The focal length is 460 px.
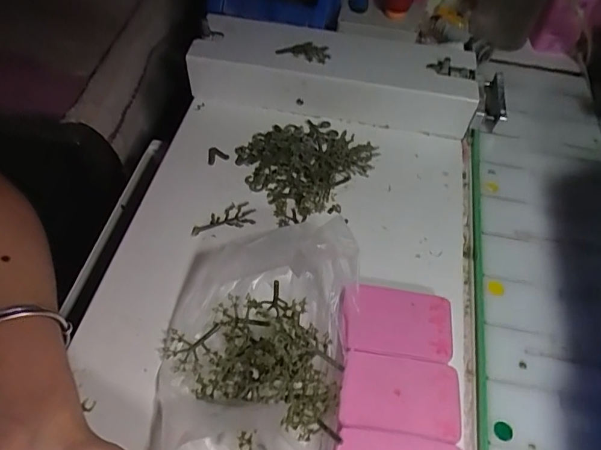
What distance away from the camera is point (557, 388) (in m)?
0.29

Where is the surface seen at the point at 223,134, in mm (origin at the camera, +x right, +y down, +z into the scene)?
(-72, -85, 434)

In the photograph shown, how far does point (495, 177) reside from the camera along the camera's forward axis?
1.282ft

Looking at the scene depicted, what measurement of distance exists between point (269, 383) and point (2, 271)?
0.563 ft

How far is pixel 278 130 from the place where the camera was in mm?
419

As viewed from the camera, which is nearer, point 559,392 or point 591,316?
point 559,392

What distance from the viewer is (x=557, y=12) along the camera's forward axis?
0.46 meters

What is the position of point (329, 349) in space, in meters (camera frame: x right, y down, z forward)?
(0.018, 0.077, 0.287)

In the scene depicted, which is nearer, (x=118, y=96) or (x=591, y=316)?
(x=591, y=316)

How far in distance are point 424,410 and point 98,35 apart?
652 mm

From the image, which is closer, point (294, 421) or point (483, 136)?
point (294, 421)

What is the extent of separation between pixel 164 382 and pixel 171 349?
0.79 inches

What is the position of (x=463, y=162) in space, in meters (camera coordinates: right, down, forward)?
(0.141, -0.054, 0.403)

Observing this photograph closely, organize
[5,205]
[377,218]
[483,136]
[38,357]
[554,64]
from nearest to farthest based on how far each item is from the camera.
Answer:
[38,357]
[5,205]
[377,218]
[483,136]
[554,64]

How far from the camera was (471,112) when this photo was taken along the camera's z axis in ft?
1.29

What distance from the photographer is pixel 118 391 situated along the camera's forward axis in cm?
28.9

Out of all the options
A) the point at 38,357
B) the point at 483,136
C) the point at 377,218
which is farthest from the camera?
the point at 483,136

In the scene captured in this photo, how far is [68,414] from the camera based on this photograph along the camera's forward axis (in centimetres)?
21.7

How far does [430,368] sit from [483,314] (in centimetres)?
6.5

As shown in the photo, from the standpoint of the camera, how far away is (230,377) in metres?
0.28

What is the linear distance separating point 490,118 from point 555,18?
165 millimetres

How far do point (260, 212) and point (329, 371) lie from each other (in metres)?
0.14

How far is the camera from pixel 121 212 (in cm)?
43.4
